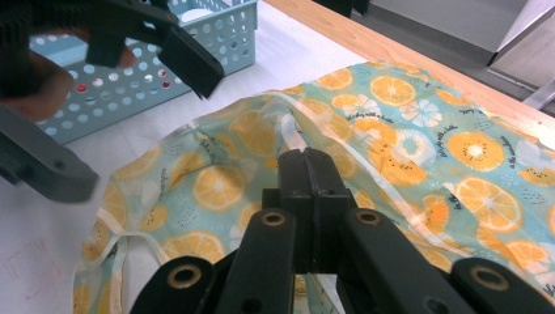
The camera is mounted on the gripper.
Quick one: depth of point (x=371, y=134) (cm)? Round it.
Around 28 cm.
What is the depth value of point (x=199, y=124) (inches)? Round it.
Around 10 in.
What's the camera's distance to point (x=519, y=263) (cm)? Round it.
Around 20 cm.
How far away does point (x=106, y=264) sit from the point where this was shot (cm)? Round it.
Around 21 cm.
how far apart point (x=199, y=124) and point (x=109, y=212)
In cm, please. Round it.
Around 10 cm.
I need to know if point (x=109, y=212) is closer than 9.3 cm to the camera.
No.
